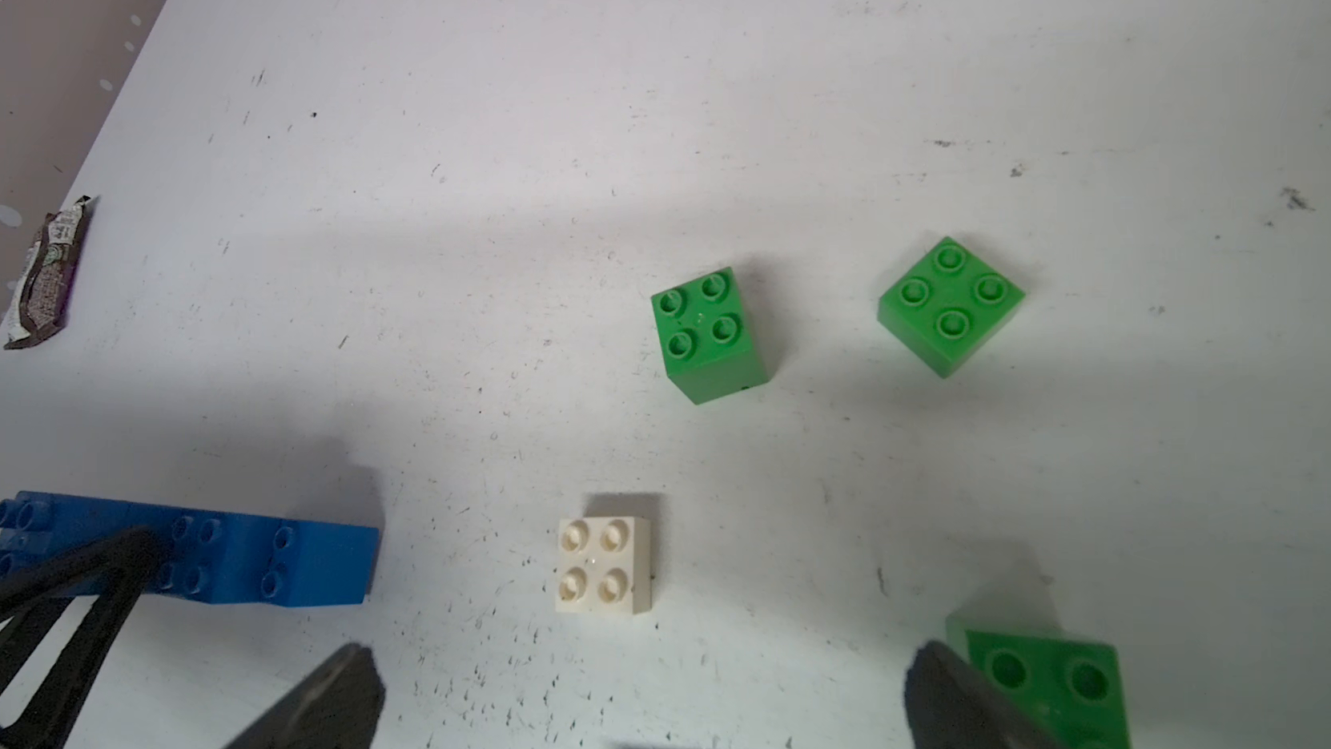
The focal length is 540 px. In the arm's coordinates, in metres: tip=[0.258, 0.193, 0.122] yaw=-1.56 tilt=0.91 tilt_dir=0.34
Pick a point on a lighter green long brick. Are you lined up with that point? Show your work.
Lighter green long brick: pixel (1059, 696)
Going straight down, the gripper lands at: (764, 633)
Offset right in the image ≈ 0.076 m
Offset up in the image ≈ -0.009 m
Image right, in the arm's axes = (cos(yaw), sin(yaw)) = (cos(-1.56), sin(-1.56)) = (0.011, -1.000)
Image up, in the arm's axes = (-sin(yaw), cos(yaw)) = (1.000, 0.011)
Move = offset right × image right + offset up × image up = 0.076 × (0.011, -1.000) + (-0.009) × (1.000, 0.011) = (-0.008, -0.076) m
Goal = tip + move = (0.258, 0.193) + (-0.008, -0.076) = (0.250, 0.117) m
Length of the move = √((-0.008)² + (-0.076)²) = 0.076 m
Lined up (within 0.02 m)? 0.076 ≥ 0.02, so no
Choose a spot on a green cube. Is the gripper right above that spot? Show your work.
Green cube: pixel (710, 333)
Going straight down, the gripper lands at: (764, 633)
Offset right in the image ≈ -0.004 m
Offset up in the image ≈ 0.090 m
Image right, in the arm's axes = (cos(yaw), sin(yaw)) = (cos(-1.56), sin(-1.56)) = (0.011, -1.000)
Image up, in the arm's axes = (-sin(yaw), cos(yaw)) = (1.000, 0.011)
Move = offset right × image right + offset up × image up = -0.004 × (0.011, -1.000) + 0.090 × (1.000, 0.011) = (0.090, 0.005) m
Goal = tip + move = (0.258, 0.193) + (0.090, 0.005) = (0.348, 0.198) m
Length of the move = √(0.090² + 0.005²) = 0.090 m
Lined up (within 0.02 m)? 0.090 ≥ 0.02, so no
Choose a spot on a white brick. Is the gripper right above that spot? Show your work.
White brick: pixel (602, 565)
Going straight down, the gripper lands at: (764, 633)
Offset right in the image ≈ -0.054 m
Offset up in the image ≈ 0.021 m
Image right, in the arm's axes = (cos(yaw), sin(yaw)) = (cos(-1.56), sin(-1.56)) = (0.011, -1.000)
Image up, in the arm's axes = (-sin(yaw), cos(yaw)) = (1.000, 0.011)
Move = offset right × image right + offset up × image up = -0.054 × (0.011, -1.000) + 0.021 × (1.000, 0.011) = (0.020, 0.054) m
Goal = tip + move = (0.258, 0.193) + (0.020, 0.054) = (0.278, 0.247) m
Length of the move = √(0.020² + 0.054²) = 0.058 m
Lined up (within 0.02 m)? 0.058 ≥ 0.02, so no
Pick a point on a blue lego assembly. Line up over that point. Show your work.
Blue lego assembly: pixel (252, 563)
Going straight down, the gripper lands at: (764, 633)
Offset right in the image ≈ -0.194 m
Offset up in the image ≈ 0.021 m
Image right, in the arm's axes = (cos(yaw), sin(yaw)) = (cos(-1.56), sin(-1.56)) = (0.011, -1.000)
Image up, in the arm's axes = (-sin(yaw), cos(yaw)) = (1.000, 0.011)
Move = offset right × image right + offset up × image up = -0.194 × (0.011, -1.000) + 0.021 × (1.000, 0.011) = (0.019, 0.194) m
Goal = tip + move = (0.258, 0.193) + (0.019, 0.194) = (0.277, 0.387) m
Length of the move = √(0.019² + 0.194²) = 0.195 m
Lined up before moving (within 0.02 m)? 0.195 ≥ 0.02, so no
